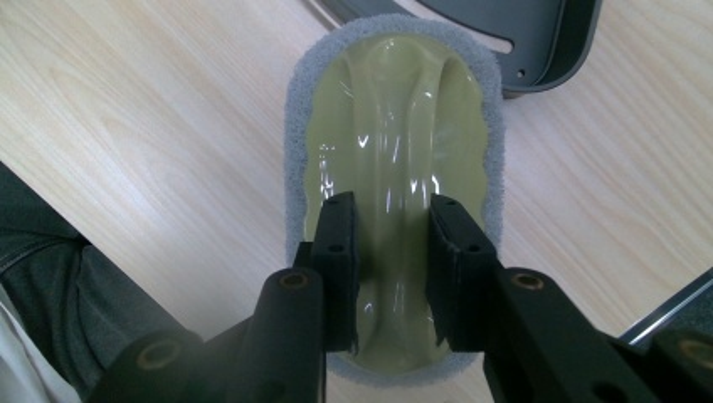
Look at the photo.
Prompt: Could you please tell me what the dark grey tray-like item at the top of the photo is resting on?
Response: A light wooden surface

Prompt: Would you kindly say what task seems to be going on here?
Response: The gripper seems to be grasping or positioning itself around a scrubbing sponge with a glossy handle.

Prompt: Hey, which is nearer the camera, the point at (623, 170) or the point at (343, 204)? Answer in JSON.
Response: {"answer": "point at (343, 204)"}

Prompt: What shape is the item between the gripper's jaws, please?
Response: It is a long oval with rounded ends.

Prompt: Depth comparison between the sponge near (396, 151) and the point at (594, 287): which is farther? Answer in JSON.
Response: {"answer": "point at (594, 287)"}

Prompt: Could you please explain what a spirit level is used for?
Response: A spirit level is used to check whether a surface is perfectly horizontal or vertical.

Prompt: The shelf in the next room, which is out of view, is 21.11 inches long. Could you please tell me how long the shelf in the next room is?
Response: 21.11 inches

